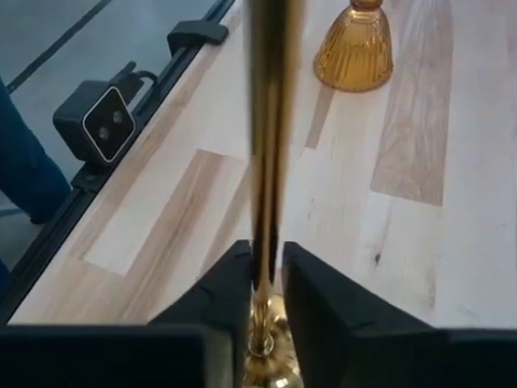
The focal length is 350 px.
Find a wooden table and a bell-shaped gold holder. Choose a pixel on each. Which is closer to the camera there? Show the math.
Wooden table: at (449, 216), depth ≈ 22.3 cm
Bell-shaped gold holder: at (354, 44), depth ≈ 28.0 cm
Compare the depths: 22.3 < 28.0
Answer: wooden table
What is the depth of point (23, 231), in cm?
118.9
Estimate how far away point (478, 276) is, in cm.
20.0
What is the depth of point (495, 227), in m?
0.216
